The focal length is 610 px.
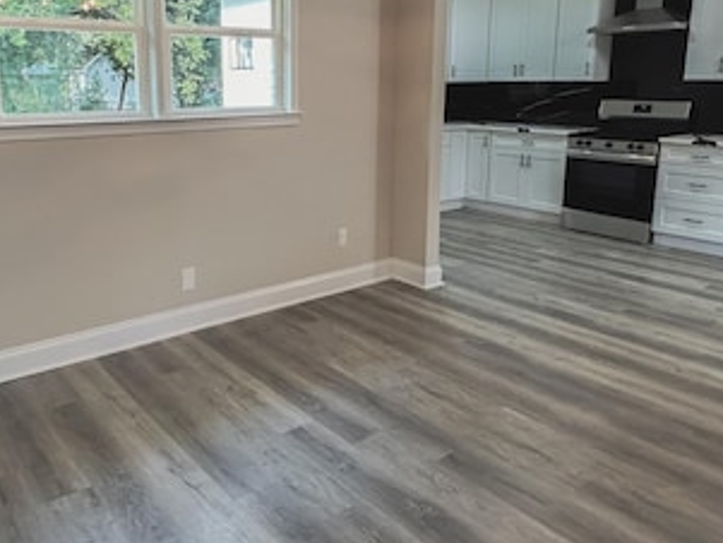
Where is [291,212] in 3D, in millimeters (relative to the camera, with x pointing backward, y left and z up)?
(-3957, 489, 410)

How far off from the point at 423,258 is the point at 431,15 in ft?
5.44

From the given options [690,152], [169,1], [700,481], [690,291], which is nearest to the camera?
[700,481]

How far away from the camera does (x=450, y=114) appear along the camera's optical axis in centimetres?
771

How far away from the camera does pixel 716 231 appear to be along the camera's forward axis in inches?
216

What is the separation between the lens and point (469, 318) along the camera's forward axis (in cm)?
397

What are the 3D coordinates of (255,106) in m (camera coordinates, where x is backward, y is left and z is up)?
(-3.64, 0.68, 1.04)

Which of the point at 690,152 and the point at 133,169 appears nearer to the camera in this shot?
the point at 133,169

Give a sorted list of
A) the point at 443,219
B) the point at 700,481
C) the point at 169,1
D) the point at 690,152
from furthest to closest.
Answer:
1. the point at 443,219
2. the point at 690,152
3. the point at 169,1
4. the point at 700,481

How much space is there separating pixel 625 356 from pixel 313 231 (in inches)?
75.9

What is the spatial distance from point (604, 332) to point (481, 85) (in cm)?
439

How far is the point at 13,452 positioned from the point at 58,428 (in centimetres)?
21

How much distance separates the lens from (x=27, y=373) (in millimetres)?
2936

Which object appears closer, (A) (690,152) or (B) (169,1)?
(B) (169,1)

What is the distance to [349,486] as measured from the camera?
93.0 inches

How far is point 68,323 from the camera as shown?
3.06m

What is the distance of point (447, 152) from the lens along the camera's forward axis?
7.05 metres

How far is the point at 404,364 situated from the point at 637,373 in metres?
1.13

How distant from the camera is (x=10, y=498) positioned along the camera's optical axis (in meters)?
2.12

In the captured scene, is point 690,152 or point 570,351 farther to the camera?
point 690,152

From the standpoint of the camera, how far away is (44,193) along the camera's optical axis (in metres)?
2.81

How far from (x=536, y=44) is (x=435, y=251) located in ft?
10.6

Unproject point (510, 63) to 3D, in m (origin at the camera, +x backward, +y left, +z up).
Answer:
(-6.73, -1.56, 2.31)
